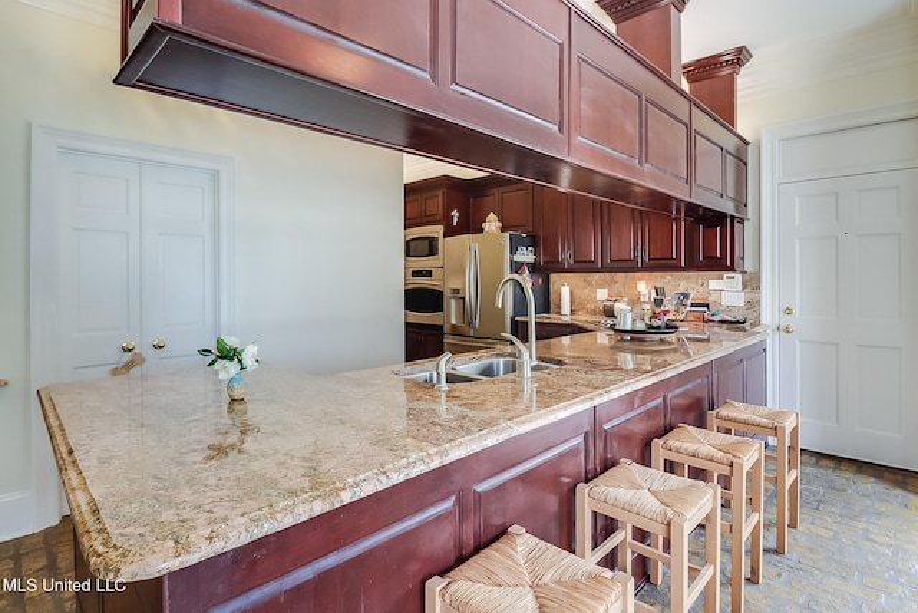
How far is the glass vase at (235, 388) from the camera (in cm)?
141.3
